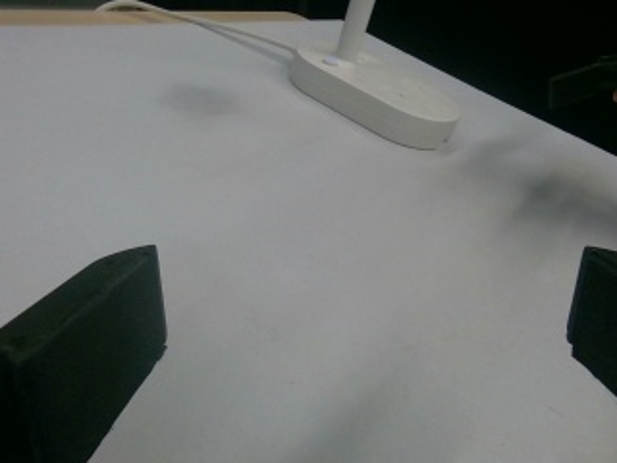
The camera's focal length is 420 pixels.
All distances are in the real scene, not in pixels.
Q: How far are point (120, 240) and point (361, 186) from each other?
A: I'd say 6.5 inches.
Q: Is the separation between point (120, 240) and the camera under 10 inches? Yes or no?
A: yes
Q: What depth does the camera see point (361, 186) at?
A: Maybe 12.0 inches.
Q: What is the distance between the camera and point (456, 296)?
A: 9.5 inches from the camera.
Q: Point (407, 147) is it farther from camera than point (213, 409)? Yes or no?
A: yes
Q: between point (614, 141) and point (49, 369) which is further from camera
A: Point (614, 141) lies farther out.
Q: how far point (213, 409) from point (456, 296)
A: Just about 5.9 inches.
Q: In the actual world, point (407, 147) is how far from point (49, 369)?
A: Around 13.8 inches, point to point.
